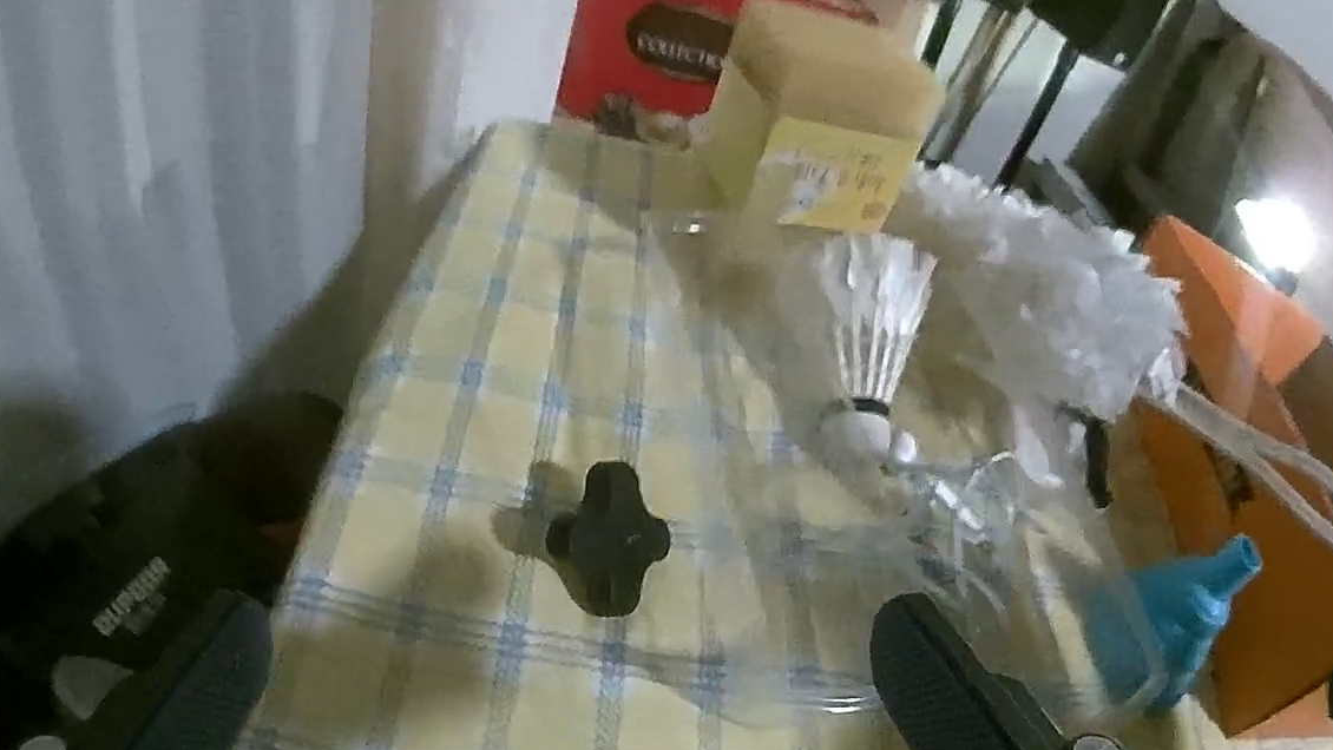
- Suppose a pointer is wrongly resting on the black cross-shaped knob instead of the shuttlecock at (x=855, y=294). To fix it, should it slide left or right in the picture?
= right
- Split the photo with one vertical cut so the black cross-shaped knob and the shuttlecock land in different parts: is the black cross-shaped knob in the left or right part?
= left
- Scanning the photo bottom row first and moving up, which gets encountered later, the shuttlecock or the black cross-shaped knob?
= the shuttlecock
